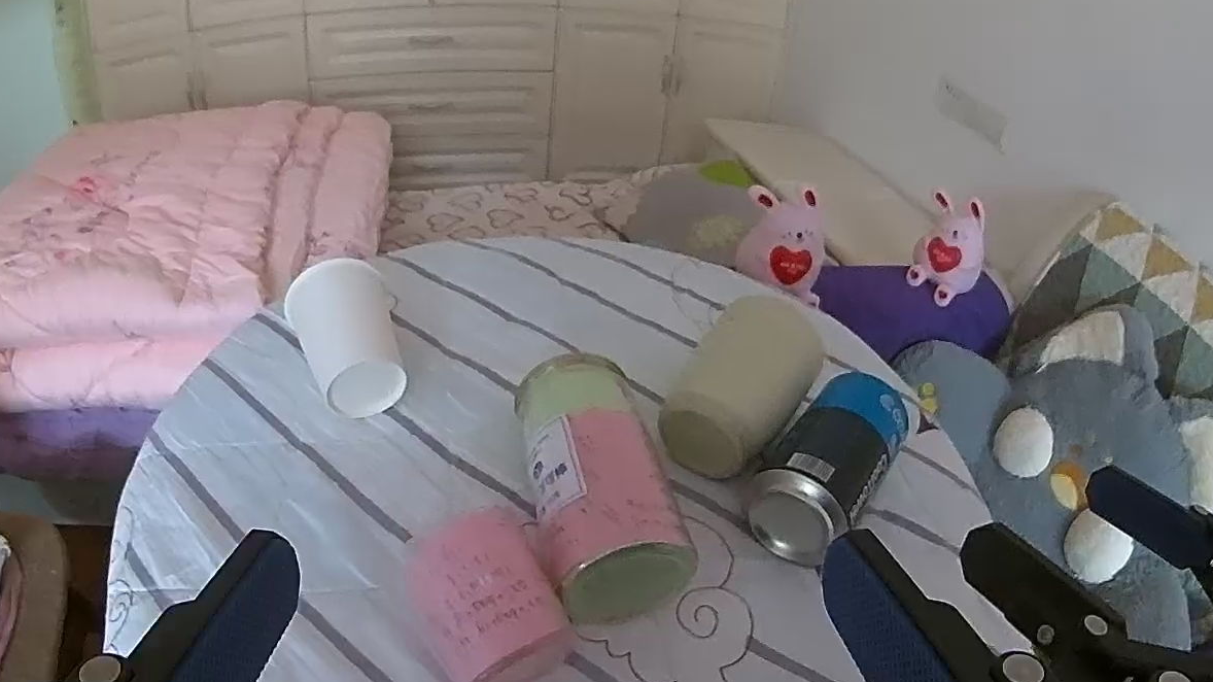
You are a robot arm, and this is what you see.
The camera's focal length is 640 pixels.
**Question:** Rejecting the object shown higher in the frame, which of the beige cup at 740,401 or the small pink cup at 486,613 would be chosen? Format: JSON
**Answer:** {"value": "the small pink cup"}

**Question:** Which side of the white paper cup at 347,334, right or left in the image, would need padding to protect it from a sideways knock against the beige cup at 740,401? Format: JSON
**Answer:** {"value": "right"}

**Question:** If this image were mirrored left-to-right, would the beige cup at 740,401 then be to the right or left of the white paper cup at 347,334? Format: JSON
**Answer:** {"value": "left"}

